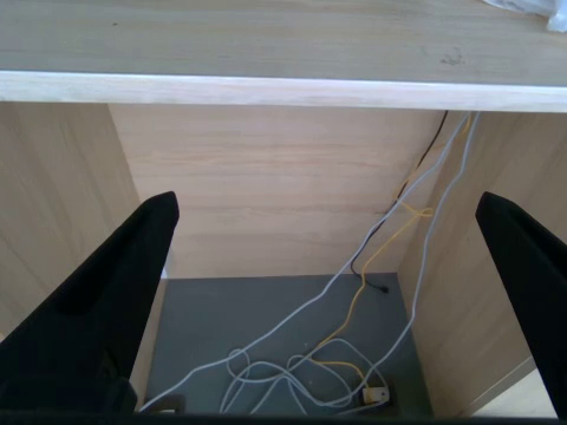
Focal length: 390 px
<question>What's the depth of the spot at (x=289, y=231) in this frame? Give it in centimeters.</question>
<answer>It's about 105.1 centimeters away.</answer>
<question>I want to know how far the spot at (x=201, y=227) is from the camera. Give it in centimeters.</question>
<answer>Roughly 101.7 centimeters from the viewpoint.</answer>
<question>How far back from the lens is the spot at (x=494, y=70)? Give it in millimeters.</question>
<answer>It's 224 millimeters away.</answer>
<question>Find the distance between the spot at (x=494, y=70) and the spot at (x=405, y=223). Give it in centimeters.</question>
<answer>Estimated: 84.9 centimeters.</answer>
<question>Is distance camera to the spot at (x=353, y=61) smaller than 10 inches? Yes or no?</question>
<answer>Yes.</answer>
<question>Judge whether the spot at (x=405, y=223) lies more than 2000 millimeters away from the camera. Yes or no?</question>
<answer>No.</answer>
